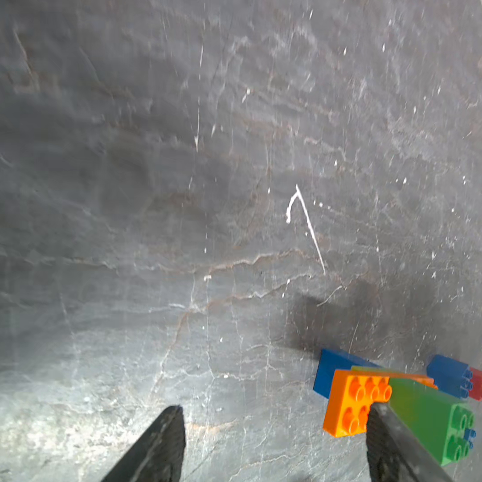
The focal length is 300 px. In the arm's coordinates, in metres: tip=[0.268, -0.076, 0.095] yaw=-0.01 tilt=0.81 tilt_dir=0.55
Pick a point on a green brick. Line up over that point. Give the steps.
Green brick: at (438, 418)
Going straight down, the gripper lands at: (170, 350)
Gap right in the picture ≈ 0.120 m
Gap up in the picture ≈ -0.044 m
Picture right, in the arm's axes = (cos(yaw), sin(yaw)) = (cos(-0.01), sin(-0.01)) = (1.000, -0.010)
Picture up, in the arm's axes = (-sin(yaw), cos(yaw)) = (0.010, 1.000)
Move = gap right × picture right + gap up × picture up = 0.120 × (1.000, -0.010) + (-0.044) × (0.010, 1.000) = (0.120, -0.045) m
New position = tip + move = (0.268, -0.076) + (0.120, -0.045) = (0.388, -0.121) m
Distance to move = √(0.120² + (-0.045)²) = 0.128 m
Lined up before the move (within 0.02 m)? 0.128 ≥ 0.02, so no
